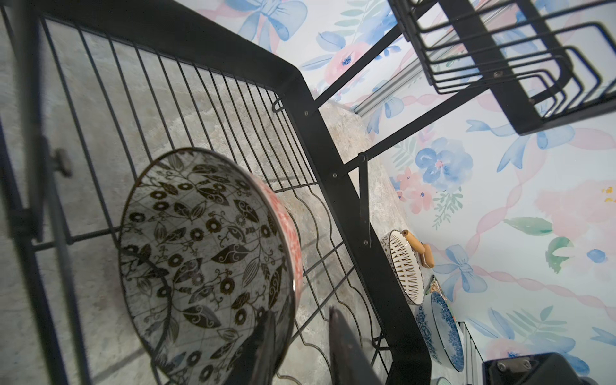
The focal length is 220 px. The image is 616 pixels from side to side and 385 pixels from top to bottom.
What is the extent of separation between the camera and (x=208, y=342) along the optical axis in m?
0.118

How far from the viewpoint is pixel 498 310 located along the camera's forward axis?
0.621 meters

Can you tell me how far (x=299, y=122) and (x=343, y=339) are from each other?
28.9 centimetres

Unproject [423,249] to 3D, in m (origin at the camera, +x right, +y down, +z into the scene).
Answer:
(0.325, 0.135, 0.585)

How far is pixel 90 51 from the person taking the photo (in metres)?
0.170

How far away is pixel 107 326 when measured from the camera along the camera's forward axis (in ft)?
0.415

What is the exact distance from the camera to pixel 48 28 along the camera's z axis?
153mm

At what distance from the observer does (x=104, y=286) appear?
0.132 meters

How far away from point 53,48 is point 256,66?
0.175 m

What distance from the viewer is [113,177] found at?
0.152 metres

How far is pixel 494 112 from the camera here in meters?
0.578

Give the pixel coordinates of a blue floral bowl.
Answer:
[443,329]

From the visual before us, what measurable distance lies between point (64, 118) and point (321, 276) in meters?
0.265

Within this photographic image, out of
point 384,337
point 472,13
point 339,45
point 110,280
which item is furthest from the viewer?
point 339,45

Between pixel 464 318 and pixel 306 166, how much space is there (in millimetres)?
729

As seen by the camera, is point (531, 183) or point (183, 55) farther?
point (531, 183)

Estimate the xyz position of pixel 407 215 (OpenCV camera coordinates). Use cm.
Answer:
(34.9, 6.3, 72.5)

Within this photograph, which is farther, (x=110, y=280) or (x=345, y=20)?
(x=345, y=20)
